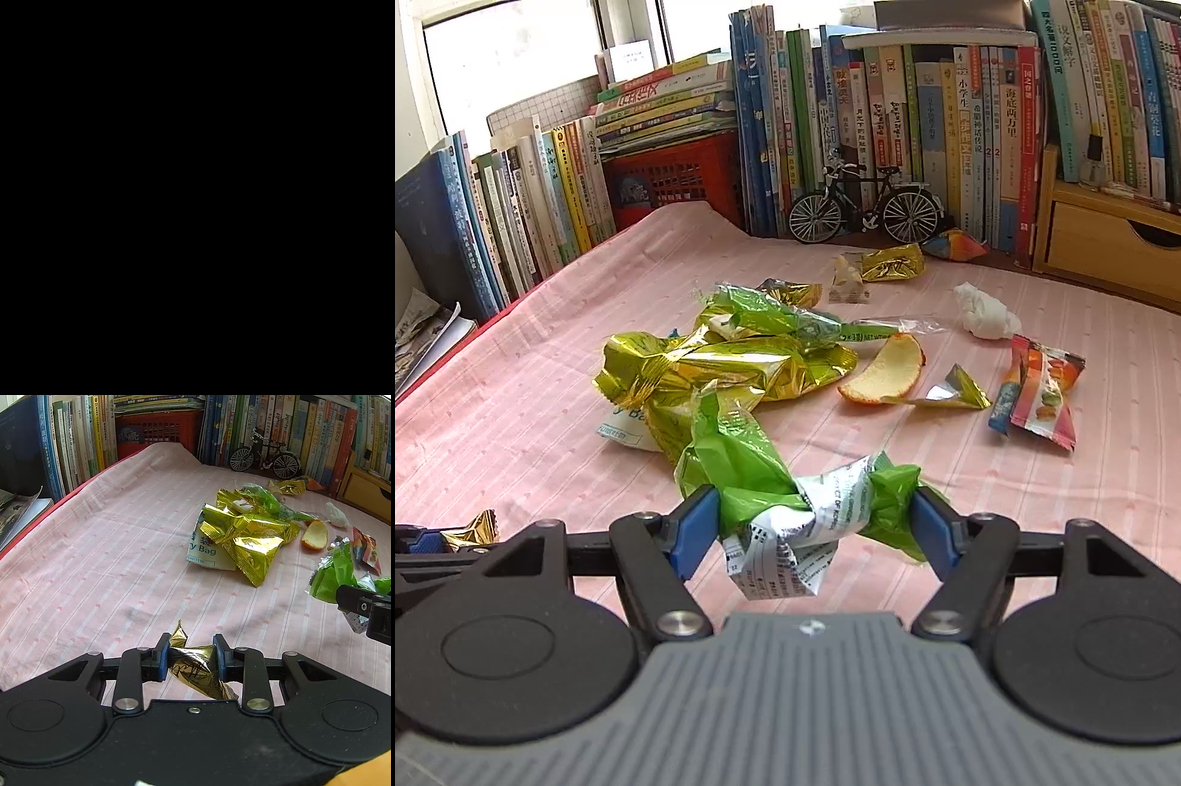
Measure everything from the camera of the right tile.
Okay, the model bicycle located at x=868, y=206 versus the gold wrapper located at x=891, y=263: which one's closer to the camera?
the gold wrapper
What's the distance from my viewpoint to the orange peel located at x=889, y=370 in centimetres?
31.2 centimeters
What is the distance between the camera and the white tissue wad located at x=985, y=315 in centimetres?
32.5 centimeters
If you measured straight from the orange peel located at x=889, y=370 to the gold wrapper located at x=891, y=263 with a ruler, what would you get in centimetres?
15.5 centimeters
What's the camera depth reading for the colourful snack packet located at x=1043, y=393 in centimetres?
25.0 centimeters
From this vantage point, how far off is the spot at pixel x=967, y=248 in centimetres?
42.1 centimeters
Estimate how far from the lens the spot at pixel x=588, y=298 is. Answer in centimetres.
47.6 centimeters
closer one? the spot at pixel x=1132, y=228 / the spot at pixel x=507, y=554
the spot at pixel x=507, y=554
